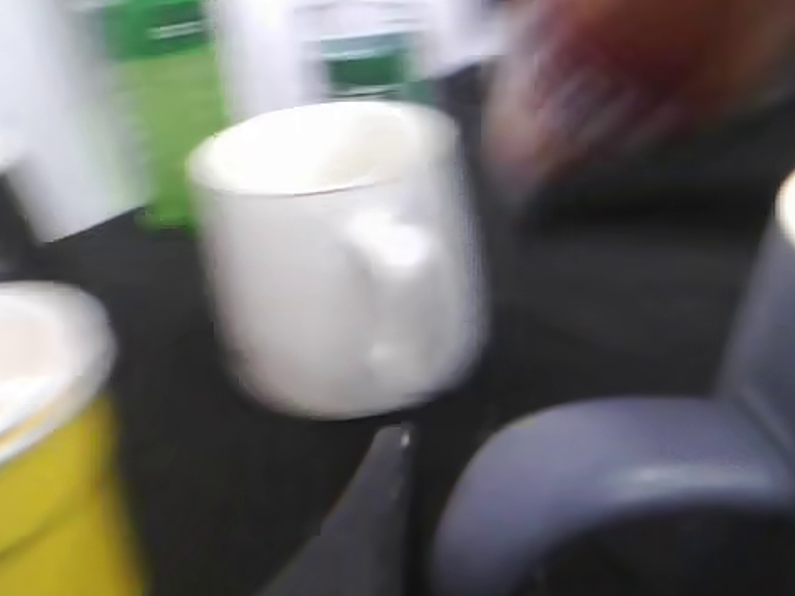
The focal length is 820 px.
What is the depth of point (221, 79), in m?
0.411
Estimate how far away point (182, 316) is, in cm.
35.8
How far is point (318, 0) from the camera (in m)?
0.398
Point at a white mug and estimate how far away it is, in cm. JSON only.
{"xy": [339, 252], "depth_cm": 25.4}
